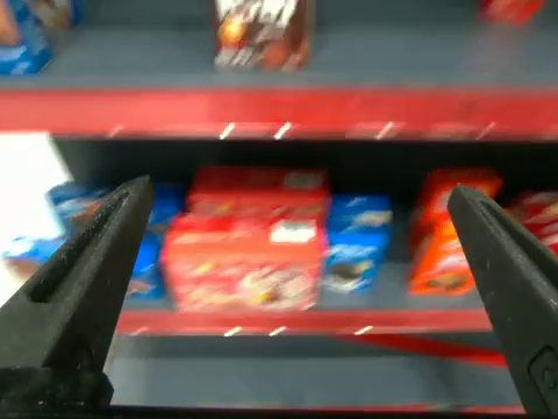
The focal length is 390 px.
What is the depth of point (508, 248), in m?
0.095
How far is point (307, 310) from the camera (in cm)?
66.6
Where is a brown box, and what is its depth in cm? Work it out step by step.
Position in the image: (264, 27)
Opposite edges: (216, 35), (310, 35)
Apparent size = 310 - 216 = 94 px
Physical size ≈ 8.5 cm
Distance = focal length × physical size / apparent size = 390 × 8.5 / 94 = 35.3 cm
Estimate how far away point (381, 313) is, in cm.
67.0
